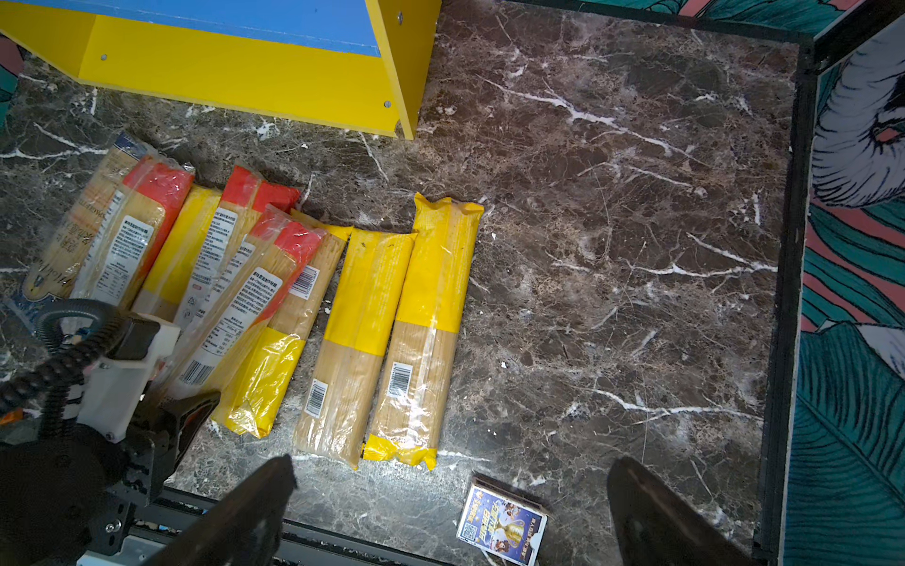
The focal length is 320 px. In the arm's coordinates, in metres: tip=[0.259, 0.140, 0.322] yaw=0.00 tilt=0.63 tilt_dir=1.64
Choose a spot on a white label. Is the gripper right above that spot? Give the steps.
White label: pixel (245, 304)
Spot straight below the gripper: (462, 376)
Error right in the picture ≈ -0.250 m
Error up in the picture ≈ 0.077 m
Picture right, in the arm's axes = (cos(yaw), sin(yaw)) = (cos(0.00), sin(0.00)) = (1.000, 0.000)
Picture up, in the arm's axes = (-sin(yaw), cos(yaw)) = (0.000, 1.000)
Move = error right × picture right + error up × picture up = -0.250 × (1.000, 0.000) + 0.077 × (0.000, 1.000) = (-0.250, 0.077) m
New position = tip + move = (0.259, 0.140) + (-0.250, 0.077) = (0.009, 0.217) m
Distance to move = √((-0.250)² + 0.077²) = 0.262 m
Lined up (within 0.02 m)? 0.262 ≥ 0.02, so no
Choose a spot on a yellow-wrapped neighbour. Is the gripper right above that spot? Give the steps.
Yellow-wrapped neighbour: pixel (273, 352)
Spot straight below the gripper: (462, 376)
Error right in the picture ≈ -0.233 m
Error up in the picture ≈ 0.026 m
Picture right, in the arm's axes = (cos(yaw), sin(yaw)) = (cos(0.00), sin(0.00)) = (1.000, 0.000)
Picture up, in the arm's axes = (-sin(yaw), cos(yaw)) = (0.000, 1.000)
Move = error right × picture right + error up × picture up = -0.233 × (1.000, 0.000) + 0.026 × (0.000, 1.000) = (-0.233, 0.026) m
New position = tip + move = (0.259, 0.140) + (-0.233, 0.026) = (0.026, 0.166) m
Distance to move = √((-0.233)² + 0.026²) = 0.234 m
Lined up (within 0.02 m)? 0.234 ≥ 0.02, so no
